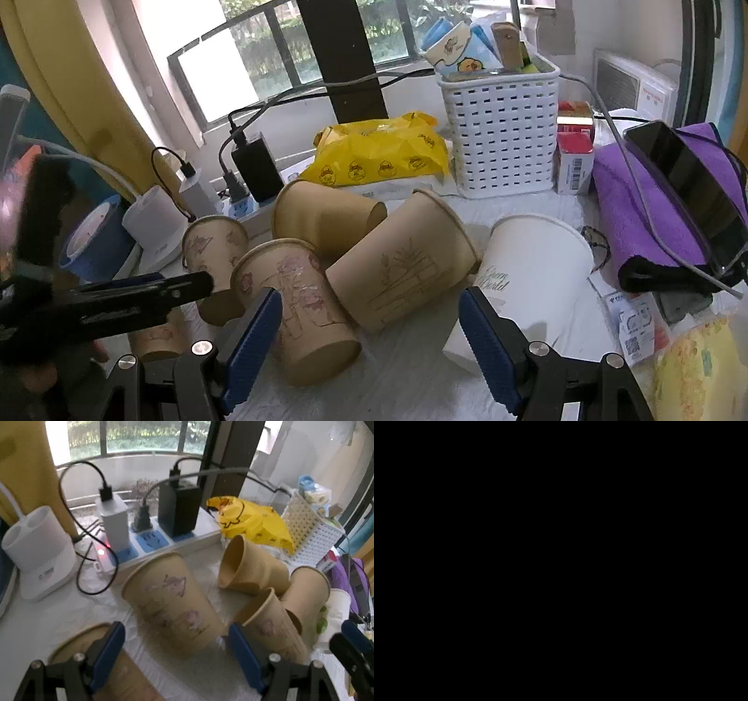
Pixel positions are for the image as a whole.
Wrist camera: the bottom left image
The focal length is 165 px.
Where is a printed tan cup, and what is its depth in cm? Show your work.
Location: (174, 604)
Endpoints: (143, 564), (199, 650)
Size in pixels = √((199 - 143)² + (650 - 564)²) = 103 px
Real size ≈ 8.3 cm
Distance = focal length × real size / size in pixels = 165 × 8.3 / 103 = 13.3 cm
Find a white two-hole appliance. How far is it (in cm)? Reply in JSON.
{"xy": [40, 554], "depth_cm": 16.2}
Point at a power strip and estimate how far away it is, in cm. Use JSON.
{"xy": [150, 540], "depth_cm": 20.3}
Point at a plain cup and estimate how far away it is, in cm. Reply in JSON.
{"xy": [249, 567], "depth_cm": 15.8}
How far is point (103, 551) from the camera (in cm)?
18.6
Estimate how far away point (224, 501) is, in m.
0.219
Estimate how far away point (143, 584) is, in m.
0.131
